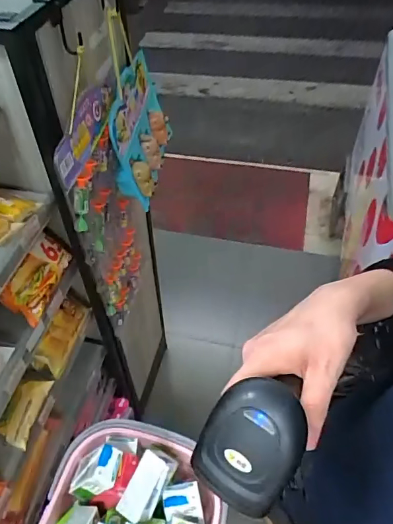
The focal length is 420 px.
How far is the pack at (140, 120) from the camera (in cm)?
85.4
